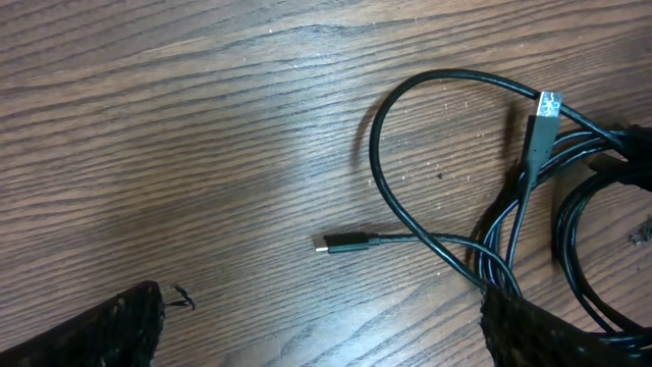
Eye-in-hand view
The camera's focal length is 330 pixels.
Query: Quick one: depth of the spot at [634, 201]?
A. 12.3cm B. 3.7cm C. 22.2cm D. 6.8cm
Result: C
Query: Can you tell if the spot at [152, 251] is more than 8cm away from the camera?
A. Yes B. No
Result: A
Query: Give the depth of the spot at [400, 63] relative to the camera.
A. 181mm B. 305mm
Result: A
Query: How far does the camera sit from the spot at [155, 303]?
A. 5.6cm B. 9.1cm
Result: B
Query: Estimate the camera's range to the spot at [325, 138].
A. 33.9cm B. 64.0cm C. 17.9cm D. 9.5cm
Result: C
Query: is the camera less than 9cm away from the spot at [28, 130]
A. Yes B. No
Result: B
